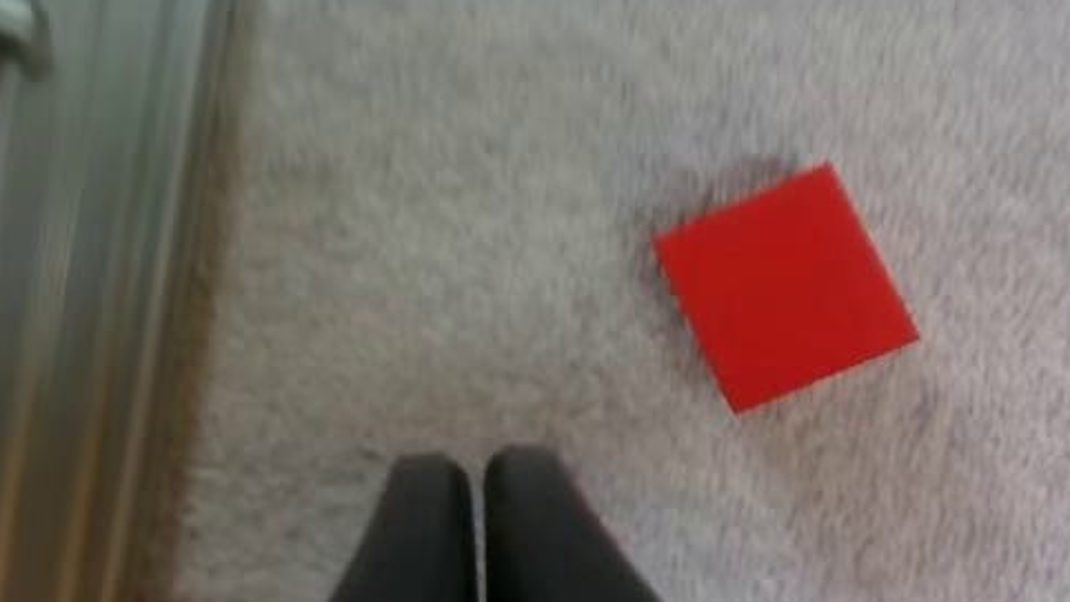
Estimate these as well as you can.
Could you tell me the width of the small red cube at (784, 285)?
4.0 cm
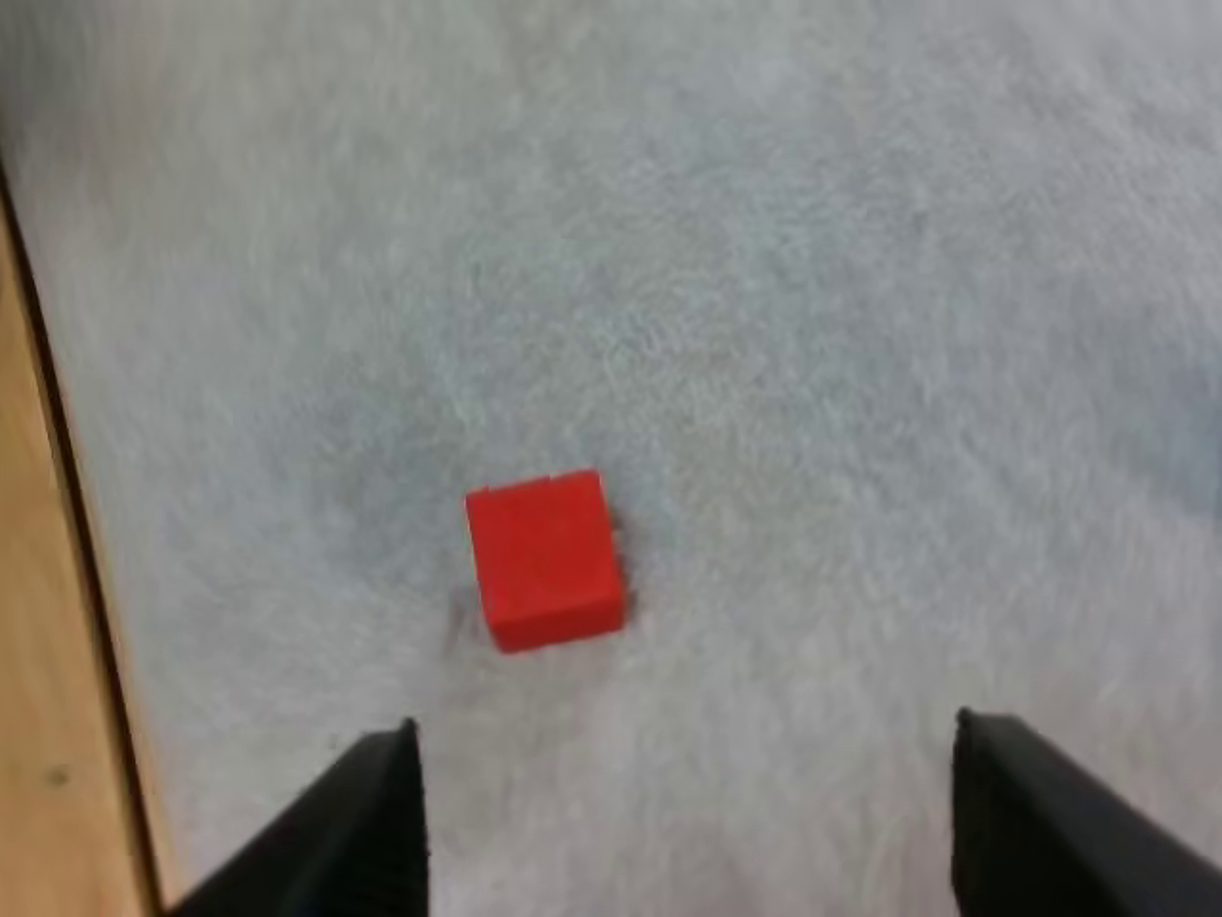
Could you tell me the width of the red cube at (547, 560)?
4.1 cm
